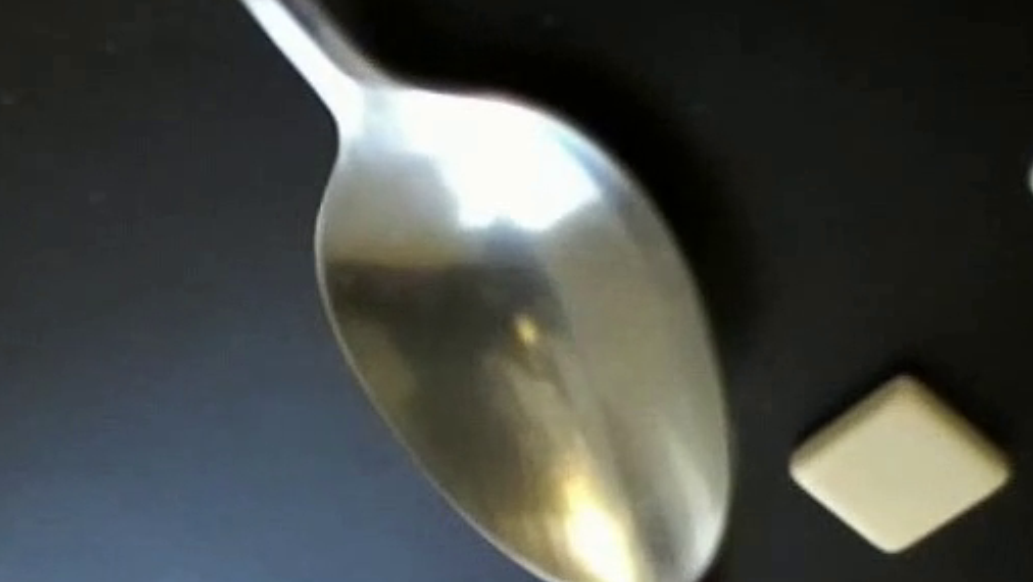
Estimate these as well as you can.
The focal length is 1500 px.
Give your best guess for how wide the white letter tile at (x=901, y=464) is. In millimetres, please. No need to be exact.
20 mm
